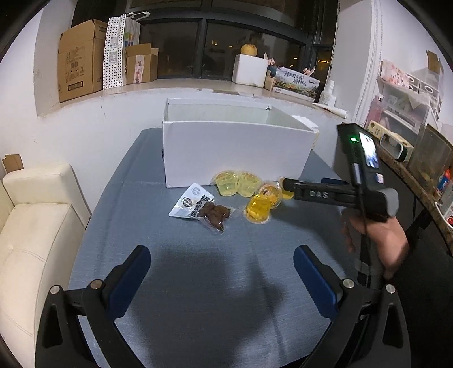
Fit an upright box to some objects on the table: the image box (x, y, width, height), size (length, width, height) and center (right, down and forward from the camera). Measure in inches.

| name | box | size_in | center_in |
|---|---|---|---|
| brown snack package | [197, 202, 34, 29] | [1.7, 1.3, 0.6] | [-0.7, 1.9, 9.8] |

